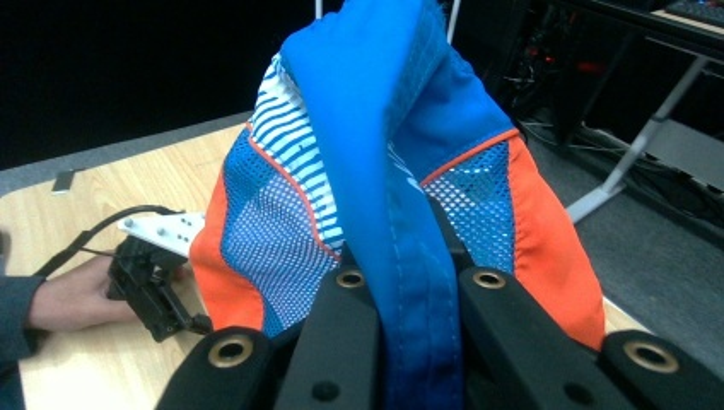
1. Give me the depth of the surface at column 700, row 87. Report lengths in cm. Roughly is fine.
The camera is 143 cm from the surface at column 700, row 87.
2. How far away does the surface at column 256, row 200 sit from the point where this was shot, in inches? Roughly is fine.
It's 5 in away.
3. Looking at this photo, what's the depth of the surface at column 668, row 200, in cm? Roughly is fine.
The depth is 162 cm.
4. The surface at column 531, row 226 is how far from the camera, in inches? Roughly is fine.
The depth is 5 in.
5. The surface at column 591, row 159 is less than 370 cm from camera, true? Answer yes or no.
Yes.
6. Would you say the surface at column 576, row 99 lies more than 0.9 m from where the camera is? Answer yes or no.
Yes.
